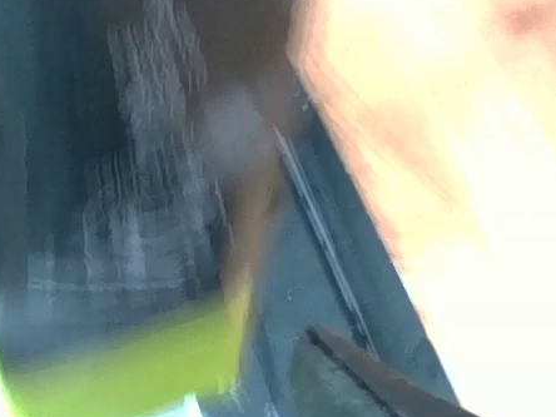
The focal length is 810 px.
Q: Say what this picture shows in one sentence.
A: A very blurry close-up shows a dark blue-grey surface with a thin pale streak, a dark brownish shape with a yellow-green band on the left, and a bright, overexposed peach-coloured area on the right.
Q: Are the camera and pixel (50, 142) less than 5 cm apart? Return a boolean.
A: False
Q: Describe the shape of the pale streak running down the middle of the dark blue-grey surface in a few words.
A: Long, thin and nearly straight
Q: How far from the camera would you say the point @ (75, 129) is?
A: 10.8 cm.
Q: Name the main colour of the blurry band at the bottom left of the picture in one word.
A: Green
